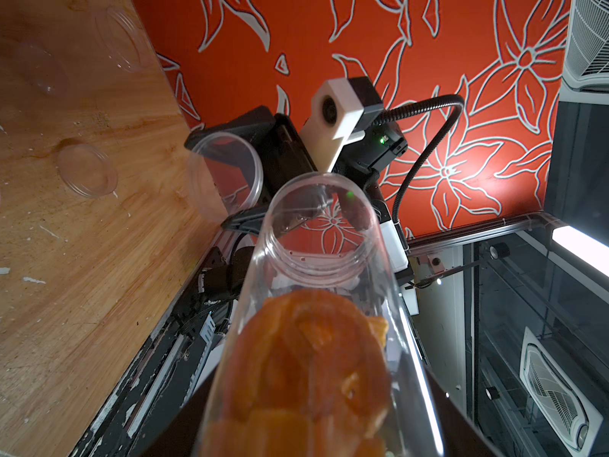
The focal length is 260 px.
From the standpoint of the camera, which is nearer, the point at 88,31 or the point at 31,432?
the point at 31,432

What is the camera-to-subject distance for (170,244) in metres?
0.475

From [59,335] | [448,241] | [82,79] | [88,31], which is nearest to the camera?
[59,335]

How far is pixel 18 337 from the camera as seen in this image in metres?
0.252

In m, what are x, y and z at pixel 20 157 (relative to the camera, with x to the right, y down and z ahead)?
(-0.301, -0.071, 0.282)

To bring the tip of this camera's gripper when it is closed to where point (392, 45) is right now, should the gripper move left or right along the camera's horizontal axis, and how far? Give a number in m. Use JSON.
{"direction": "right", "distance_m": 0.210}

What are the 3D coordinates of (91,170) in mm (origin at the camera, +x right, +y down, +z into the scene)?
(-289, -74, 357)

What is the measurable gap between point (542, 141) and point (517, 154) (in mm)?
65

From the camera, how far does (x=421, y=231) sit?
0.840 m

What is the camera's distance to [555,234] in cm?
67.7

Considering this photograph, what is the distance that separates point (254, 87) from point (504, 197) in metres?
0.800

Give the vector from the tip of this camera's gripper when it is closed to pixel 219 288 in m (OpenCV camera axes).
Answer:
(-0.174, 0.063, 0.428)

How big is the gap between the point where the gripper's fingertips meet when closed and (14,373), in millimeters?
312

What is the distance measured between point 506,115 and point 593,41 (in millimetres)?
1654

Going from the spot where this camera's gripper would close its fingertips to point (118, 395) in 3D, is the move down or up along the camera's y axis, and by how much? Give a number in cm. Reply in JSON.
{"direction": "down", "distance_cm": 14.4}

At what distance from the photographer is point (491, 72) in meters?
0.614

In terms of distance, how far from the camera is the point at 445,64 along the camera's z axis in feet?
2.009

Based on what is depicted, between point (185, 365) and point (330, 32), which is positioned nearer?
point (185, 365)

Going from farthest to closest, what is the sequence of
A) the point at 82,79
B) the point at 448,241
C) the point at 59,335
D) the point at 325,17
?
the point at 448,241
the point at 325,17
the point at 82,79
the point at 59,335

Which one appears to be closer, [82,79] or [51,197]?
[51,197]

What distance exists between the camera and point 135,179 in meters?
0.430

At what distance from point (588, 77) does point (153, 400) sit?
2584 millimetres

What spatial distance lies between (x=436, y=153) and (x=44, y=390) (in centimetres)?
85.4

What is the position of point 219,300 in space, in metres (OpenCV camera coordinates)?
(-0.184, 0.147, 0.571)

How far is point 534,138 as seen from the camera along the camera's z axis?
26.84 inches

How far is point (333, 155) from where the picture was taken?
0.255m

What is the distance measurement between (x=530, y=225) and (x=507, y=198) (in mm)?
111
